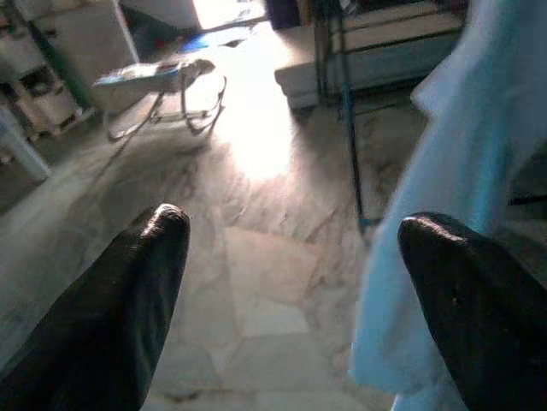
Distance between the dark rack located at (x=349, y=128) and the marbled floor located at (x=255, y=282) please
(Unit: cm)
45.8
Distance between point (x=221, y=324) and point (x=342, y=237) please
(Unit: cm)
39.4
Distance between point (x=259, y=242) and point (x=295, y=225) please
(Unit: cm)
12.0
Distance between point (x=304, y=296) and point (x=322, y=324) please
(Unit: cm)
8.3
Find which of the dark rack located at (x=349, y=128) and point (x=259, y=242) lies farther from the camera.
point (x=259, y=242)
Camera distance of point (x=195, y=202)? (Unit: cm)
121.8
